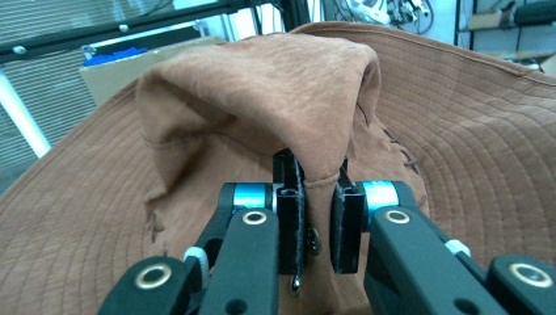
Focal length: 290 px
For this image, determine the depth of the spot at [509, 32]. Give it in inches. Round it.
92 inches
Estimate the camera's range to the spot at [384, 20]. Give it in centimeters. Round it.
234 centimeters
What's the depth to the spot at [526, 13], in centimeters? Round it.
217 centimeters
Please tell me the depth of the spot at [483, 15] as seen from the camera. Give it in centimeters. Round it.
236 centimeters
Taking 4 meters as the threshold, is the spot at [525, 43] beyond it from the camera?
no
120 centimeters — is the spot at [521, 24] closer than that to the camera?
no
